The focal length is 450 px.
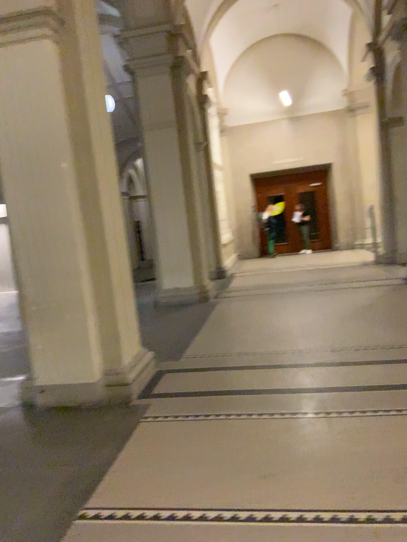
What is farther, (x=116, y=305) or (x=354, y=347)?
(x=354, y=347)

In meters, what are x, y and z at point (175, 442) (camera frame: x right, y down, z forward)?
(-0.19, 1.17, 3.06)

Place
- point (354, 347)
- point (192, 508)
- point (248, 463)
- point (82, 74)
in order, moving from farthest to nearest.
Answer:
point (354, 347) > point (82, 74) > point (248, 463) > point (192, 508)

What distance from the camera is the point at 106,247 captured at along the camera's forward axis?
13.3 ft

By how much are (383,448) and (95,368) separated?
2345 millimetres

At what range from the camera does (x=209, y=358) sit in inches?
186

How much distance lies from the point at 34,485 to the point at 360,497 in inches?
74.6

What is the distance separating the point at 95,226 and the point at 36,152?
0.76 m

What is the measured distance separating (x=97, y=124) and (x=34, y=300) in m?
1.59

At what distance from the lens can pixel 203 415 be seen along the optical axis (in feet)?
11.3

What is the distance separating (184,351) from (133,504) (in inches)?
102

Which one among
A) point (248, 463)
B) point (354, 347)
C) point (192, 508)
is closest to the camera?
point (192, 508)

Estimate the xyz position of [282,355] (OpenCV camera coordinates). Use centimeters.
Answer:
(78, 87, 457)

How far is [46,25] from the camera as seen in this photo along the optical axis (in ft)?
11.6

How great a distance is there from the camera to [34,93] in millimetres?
3621

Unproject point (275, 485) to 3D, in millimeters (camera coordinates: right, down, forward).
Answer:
(386, 1169, 2461)

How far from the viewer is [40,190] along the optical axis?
3711 millimetres

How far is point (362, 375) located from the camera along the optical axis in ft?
12.8

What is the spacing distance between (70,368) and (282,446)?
77.7 inches

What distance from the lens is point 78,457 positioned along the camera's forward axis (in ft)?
9.98

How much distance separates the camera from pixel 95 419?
143 inches

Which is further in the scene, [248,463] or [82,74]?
[82,74]
